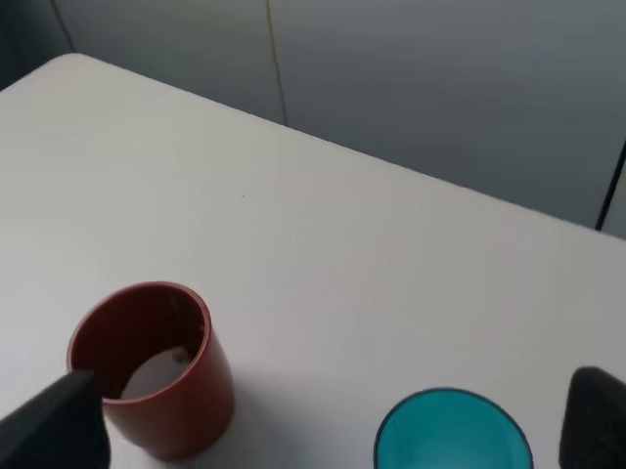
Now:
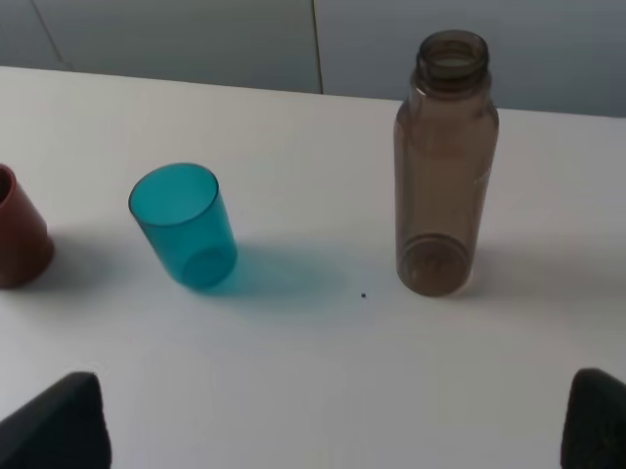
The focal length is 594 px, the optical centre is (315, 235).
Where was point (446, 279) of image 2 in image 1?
out of view
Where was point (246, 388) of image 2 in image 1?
out of view
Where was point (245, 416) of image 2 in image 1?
out of view
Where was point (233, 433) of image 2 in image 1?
out of view
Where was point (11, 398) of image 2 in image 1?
out of view
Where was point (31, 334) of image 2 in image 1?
out of view
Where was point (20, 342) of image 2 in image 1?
out of view
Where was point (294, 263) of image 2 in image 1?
out of view
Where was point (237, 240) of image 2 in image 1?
out of view
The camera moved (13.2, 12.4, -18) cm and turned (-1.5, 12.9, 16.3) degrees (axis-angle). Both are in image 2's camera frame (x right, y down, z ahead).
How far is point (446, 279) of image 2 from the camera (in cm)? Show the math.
Match in image 1: out of view, so can't triangulate
Estimated depth: about 41.2 cm
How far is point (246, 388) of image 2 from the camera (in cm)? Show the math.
Match in image 1: out of view, so can't triangulate
Estimated depth: about 39.8 cm
